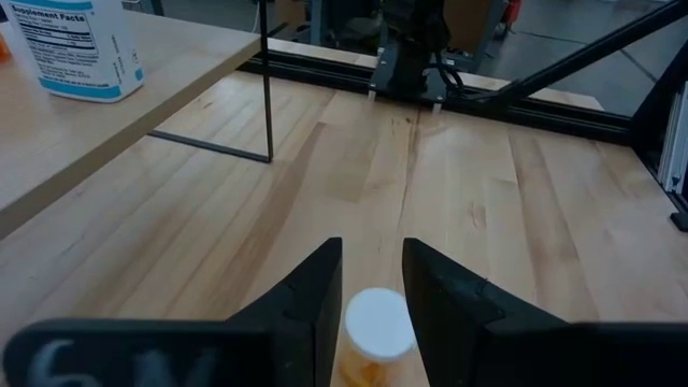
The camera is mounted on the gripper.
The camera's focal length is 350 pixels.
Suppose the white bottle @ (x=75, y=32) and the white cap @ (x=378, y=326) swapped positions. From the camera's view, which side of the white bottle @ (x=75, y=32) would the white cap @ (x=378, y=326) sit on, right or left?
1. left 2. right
1. left
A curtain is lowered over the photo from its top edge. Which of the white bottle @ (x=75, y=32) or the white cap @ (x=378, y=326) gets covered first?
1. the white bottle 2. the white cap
1. the white bottle
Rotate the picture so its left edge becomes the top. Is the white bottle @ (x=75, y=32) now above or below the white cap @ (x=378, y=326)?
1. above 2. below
1. above
